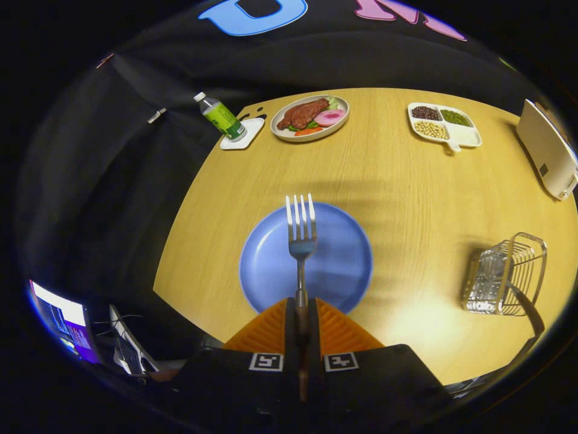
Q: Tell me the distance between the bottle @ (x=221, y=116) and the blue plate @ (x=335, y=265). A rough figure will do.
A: 20 in.
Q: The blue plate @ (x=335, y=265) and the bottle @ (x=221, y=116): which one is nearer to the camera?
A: The blue plate.
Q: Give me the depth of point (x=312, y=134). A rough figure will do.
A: 15 in.
